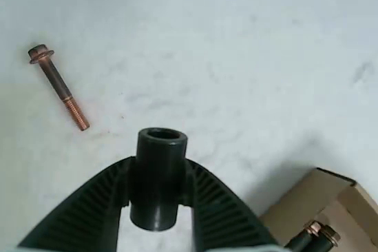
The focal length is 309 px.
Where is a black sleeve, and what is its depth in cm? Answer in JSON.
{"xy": [159, 174], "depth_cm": 11.8}
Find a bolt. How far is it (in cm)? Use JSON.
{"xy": [58, 86], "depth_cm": 23.4}
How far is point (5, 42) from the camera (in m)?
0.241
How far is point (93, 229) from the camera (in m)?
0.088
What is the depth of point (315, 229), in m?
0.259
